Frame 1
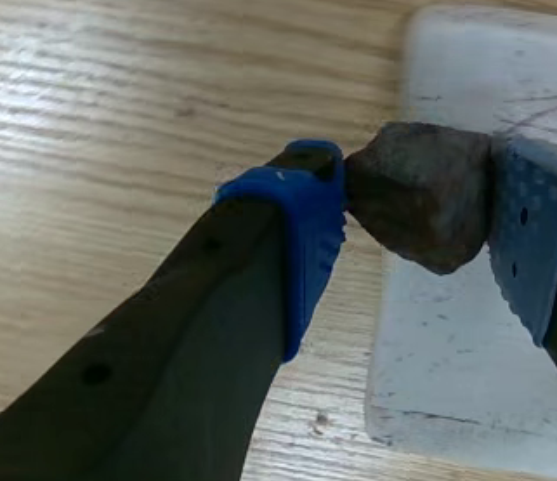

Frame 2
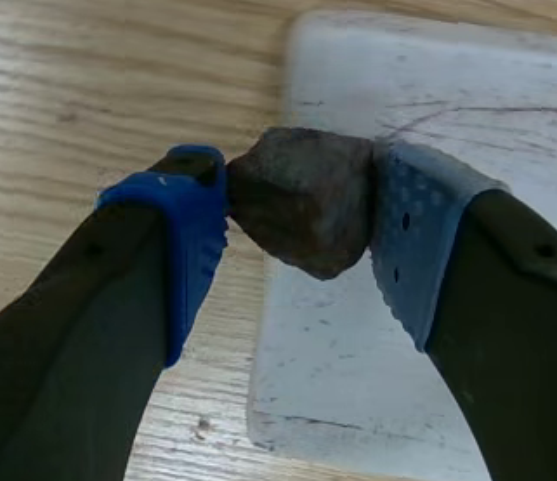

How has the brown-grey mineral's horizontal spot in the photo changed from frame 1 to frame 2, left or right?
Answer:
Left
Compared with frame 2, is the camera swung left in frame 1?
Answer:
Yes
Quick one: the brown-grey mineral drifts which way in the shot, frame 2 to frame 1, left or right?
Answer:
Right
